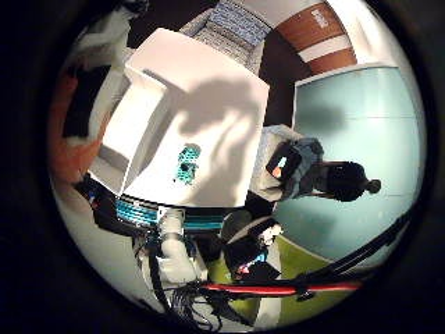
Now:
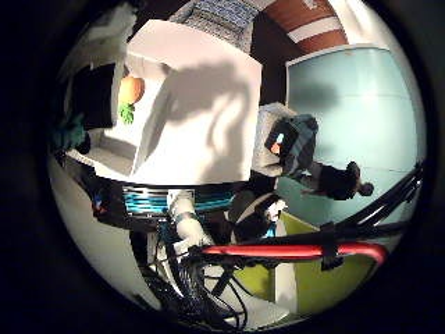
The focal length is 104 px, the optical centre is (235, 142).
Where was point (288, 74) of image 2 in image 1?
[296, 95]
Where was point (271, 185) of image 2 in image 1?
[270, 207]
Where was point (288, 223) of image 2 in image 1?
[282, 247]
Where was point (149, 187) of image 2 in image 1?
[139, 200]
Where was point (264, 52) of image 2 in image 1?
[274, 71]
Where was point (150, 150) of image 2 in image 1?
[144, 166]
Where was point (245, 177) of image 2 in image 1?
[240, 201]
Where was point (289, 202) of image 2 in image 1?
[287, 226]
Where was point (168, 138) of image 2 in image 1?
[164, 155]
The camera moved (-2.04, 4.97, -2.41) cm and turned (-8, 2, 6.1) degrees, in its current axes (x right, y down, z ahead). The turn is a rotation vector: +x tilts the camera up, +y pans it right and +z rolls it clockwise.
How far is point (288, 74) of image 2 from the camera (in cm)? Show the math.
Match in image 1: (296, 95)
Lens distortion: too large to triangulate
Estimated depth ≈ 221.6 cm
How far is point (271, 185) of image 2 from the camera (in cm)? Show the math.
Match in image 1: (270, 207)
Lens distortion: too large to triangulate
Estimated depth ≈ 209.4 cm
